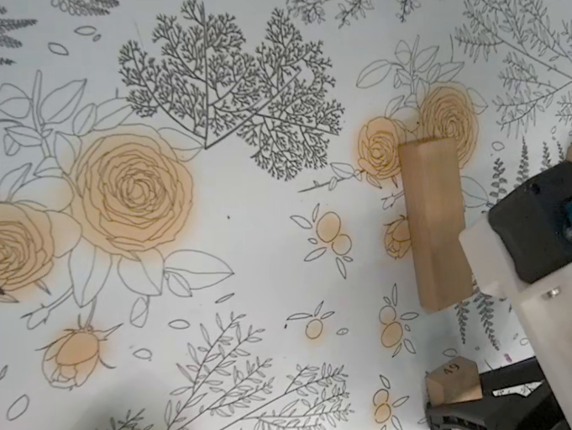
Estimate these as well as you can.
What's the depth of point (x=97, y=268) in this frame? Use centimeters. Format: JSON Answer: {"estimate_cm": 21.2}
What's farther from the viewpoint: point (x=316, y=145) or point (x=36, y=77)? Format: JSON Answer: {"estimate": "point (x=316, y=145)"}
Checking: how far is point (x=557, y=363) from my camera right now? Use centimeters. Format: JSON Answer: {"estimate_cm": 18.7}
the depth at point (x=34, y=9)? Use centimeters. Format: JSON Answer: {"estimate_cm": 20.1}
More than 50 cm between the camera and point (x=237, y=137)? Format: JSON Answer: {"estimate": false}
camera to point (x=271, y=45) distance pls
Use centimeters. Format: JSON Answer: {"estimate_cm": 23.3}
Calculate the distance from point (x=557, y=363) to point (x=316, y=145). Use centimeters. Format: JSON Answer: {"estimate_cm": 12.7}
